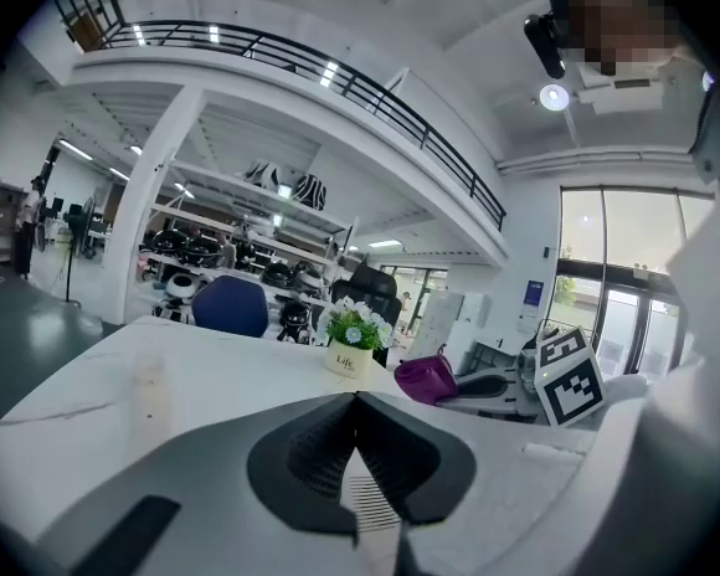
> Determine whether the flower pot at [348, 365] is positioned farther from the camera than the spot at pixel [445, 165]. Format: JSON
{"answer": false}
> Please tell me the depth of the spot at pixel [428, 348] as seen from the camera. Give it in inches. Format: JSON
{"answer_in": 148.5}
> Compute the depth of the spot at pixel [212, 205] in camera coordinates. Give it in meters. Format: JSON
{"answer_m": 4.593}
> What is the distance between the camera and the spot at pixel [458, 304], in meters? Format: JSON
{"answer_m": 3.555}
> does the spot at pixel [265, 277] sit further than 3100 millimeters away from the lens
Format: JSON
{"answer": false}
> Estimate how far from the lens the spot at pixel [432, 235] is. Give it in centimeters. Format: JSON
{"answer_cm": 381.2}
